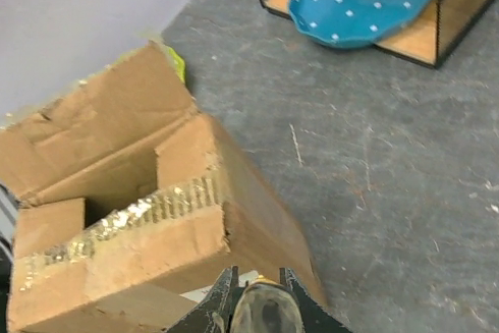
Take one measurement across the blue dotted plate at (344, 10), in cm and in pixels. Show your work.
Actual size ≈ 17.2 cm
Edges: (289, 11), (421, 11)
Apparent size = 421 − 289 = 132 px
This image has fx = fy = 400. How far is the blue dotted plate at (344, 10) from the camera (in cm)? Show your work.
Depth = focal length × actual size / apparent size = 400 × 17.2 / 132 = 52.1 cm
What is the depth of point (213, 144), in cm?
25.0
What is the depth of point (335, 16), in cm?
52.3
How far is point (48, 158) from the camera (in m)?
0.279
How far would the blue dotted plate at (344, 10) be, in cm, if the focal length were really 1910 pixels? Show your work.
Depth = focal length × actual size / apparent size = 1910 × 17.2 / 132 = 248.9 cm
